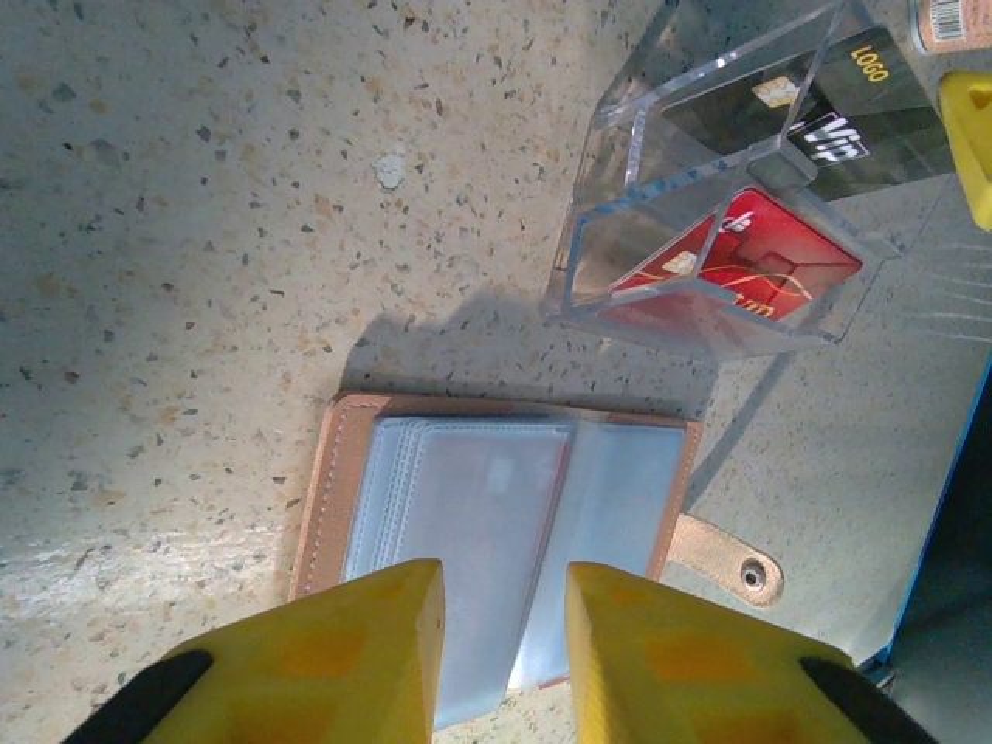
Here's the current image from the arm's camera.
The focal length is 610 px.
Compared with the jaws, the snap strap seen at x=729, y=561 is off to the right.
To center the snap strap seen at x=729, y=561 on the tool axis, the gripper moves 9.1 cm right and 10.6 cm down.
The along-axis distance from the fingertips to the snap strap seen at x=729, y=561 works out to 11.6 cm.
